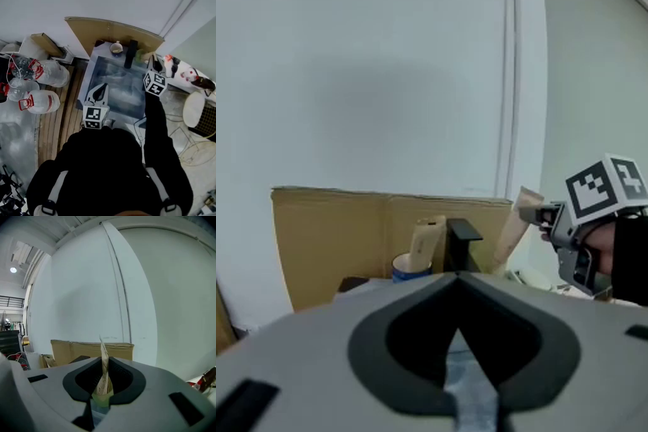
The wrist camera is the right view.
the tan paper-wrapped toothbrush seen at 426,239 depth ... 31.0 centimeters.
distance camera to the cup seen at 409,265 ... 35.2 centimeters.
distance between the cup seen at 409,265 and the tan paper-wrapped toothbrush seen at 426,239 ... 7.5 centimeters.
